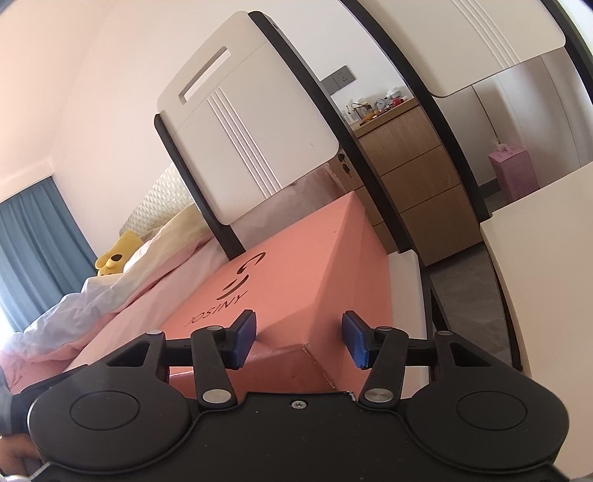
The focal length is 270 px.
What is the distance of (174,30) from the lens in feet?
3.74

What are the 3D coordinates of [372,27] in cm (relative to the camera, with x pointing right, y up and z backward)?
(10.4, 31.9, -29.3)

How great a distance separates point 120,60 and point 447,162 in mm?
2128

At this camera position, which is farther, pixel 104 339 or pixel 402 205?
pixel 402 205

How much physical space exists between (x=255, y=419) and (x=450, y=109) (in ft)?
4.35

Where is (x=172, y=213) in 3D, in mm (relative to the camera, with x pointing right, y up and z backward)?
(-817, 225, -1622)

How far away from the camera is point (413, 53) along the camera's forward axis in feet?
0.96

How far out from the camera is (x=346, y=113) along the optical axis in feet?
3.71

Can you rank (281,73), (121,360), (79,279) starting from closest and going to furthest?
(121,360) → (281,73) → (79,279)

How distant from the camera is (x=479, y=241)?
849mm

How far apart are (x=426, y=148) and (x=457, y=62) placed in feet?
1.69

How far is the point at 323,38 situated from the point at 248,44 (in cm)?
92.7

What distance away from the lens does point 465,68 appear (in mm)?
271

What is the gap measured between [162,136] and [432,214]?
83.2cm

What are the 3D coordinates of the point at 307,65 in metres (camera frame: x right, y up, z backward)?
(0.010, 0.286, -0.364)

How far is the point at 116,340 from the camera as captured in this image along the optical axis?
0.34m

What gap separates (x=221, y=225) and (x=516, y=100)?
0.94 meters

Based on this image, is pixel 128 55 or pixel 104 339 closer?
pixel 104 339

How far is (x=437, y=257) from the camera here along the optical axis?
93.1 cm

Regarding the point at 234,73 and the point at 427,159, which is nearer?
the point at 234,73

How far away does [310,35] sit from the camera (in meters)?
1.02

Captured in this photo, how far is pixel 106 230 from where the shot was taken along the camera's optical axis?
216.0 cm

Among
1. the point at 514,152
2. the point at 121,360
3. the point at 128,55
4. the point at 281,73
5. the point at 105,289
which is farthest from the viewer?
the point at 128,55
